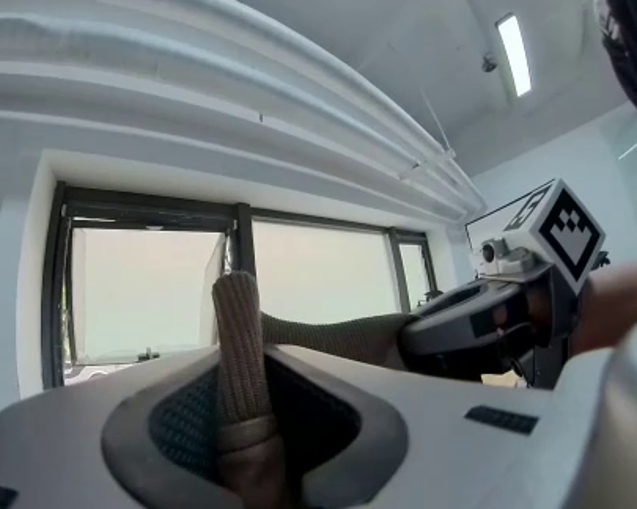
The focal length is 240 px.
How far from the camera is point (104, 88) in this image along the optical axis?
0.500 meters

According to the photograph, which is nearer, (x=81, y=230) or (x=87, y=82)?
(x=87, y=82)

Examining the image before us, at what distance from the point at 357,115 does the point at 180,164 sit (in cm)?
87.9

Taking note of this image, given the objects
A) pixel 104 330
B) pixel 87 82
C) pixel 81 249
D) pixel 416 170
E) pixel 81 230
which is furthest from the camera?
pixel 416 170

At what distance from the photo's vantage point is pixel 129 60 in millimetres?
415

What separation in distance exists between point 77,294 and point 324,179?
1506 mm

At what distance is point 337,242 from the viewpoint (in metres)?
1.946

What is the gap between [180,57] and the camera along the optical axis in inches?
19.81

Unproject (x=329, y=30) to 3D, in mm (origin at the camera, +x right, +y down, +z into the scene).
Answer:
(232, -1909, 1598)

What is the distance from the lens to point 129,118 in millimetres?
639

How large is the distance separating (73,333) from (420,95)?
391.8 centimetres

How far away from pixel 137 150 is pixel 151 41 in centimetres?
40.3

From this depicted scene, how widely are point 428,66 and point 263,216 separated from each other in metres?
2.555

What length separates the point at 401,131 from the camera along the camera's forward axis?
1.187 metres

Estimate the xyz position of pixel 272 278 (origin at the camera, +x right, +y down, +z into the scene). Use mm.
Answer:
(-270, 151, 1420)

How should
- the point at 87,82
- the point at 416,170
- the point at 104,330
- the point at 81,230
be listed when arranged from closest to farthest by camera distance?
1. the point at 87,82
2. the point at 81,230
3. the point at 104,330
4. the point at 416,170

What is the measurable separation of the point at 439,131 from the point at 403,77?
1.490 meters

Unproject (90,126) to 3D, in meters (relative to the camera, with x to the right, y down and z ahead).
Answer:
(-0.812, -0.480, 0.528)

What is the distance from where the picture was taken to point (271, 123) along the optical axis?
3.217 ft

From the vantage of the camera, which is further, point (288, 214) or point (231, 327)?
point (288, 214)

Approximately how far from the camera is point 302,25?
1497 mm

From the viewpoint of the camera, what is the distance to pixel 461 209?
3.346 m

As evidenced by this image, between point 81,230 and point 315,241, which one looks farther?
point 315,241
